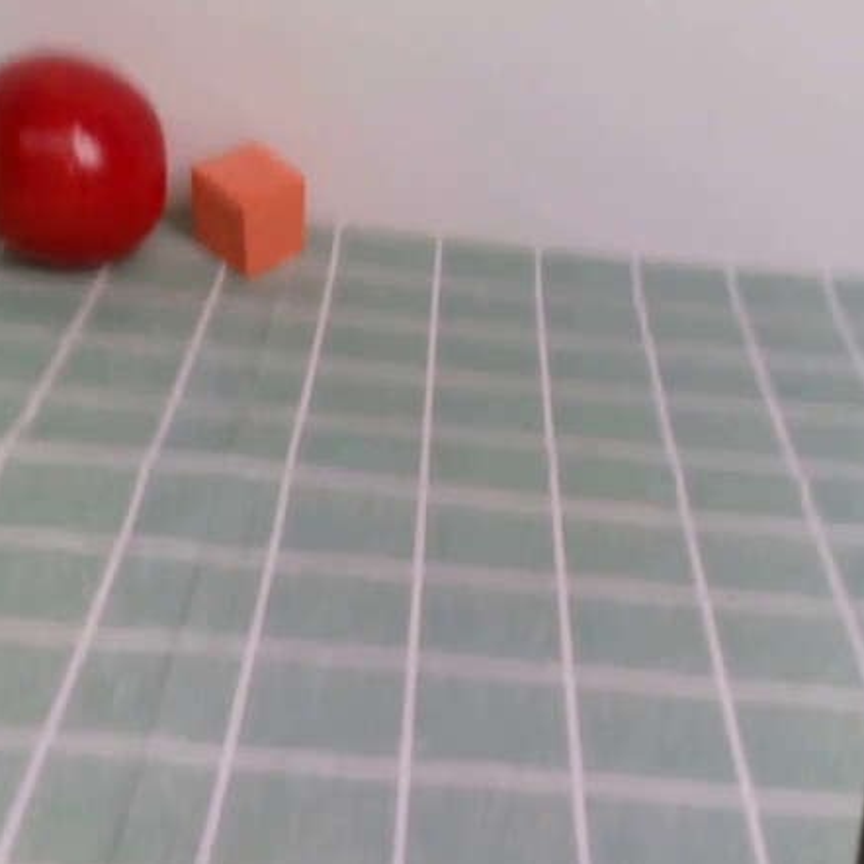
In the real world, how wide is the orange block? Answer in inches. 1.9 inches
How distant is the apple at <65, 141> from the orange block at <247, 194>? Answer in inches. 3.1 inches
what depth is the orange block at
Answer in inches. 20.3 inches
